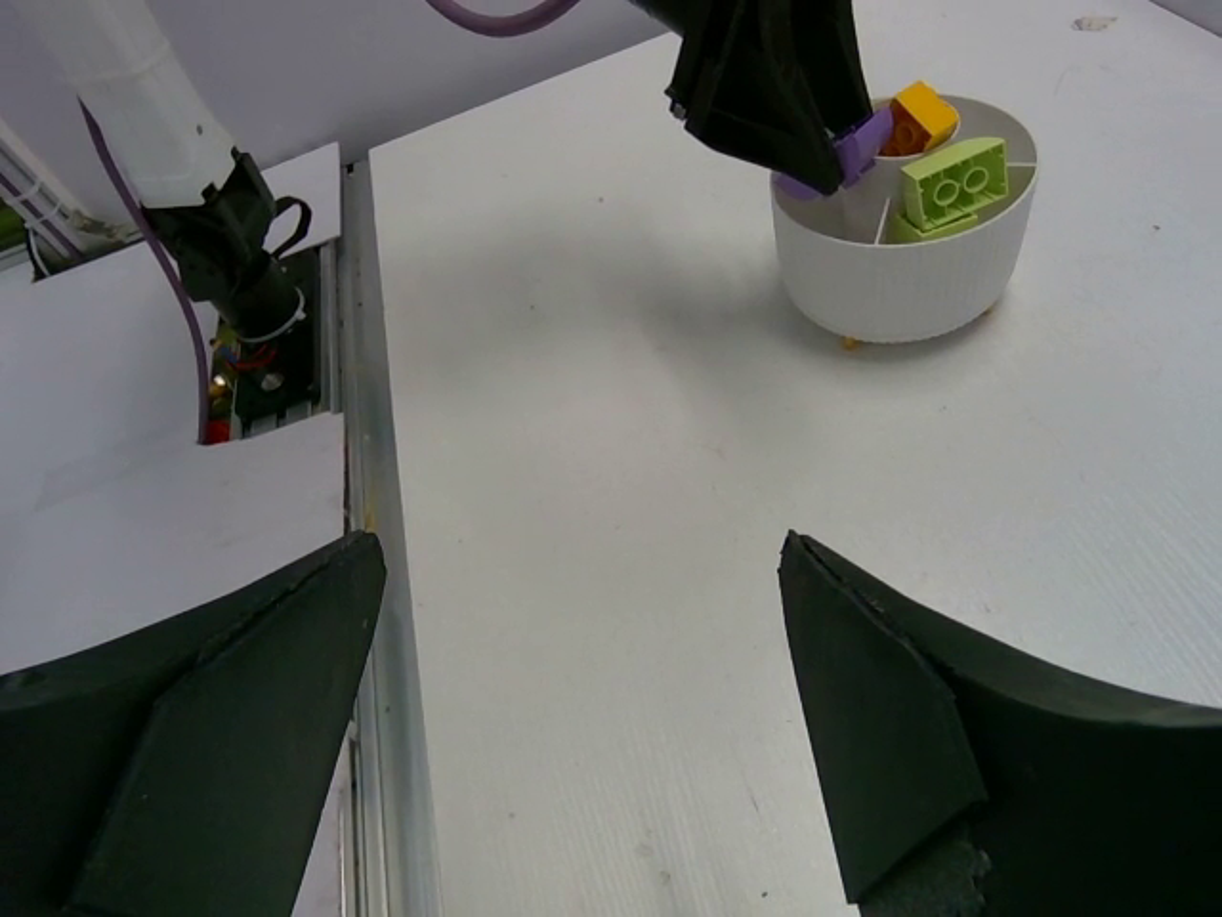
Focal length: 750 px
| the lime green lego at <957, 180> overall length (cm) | 5.5 |
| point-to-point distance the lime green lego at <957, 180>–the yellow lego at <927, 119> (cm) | 3.6 |
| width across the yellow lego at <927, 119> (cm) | 3.0 |
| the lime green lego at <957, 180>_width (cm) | 3.6 |
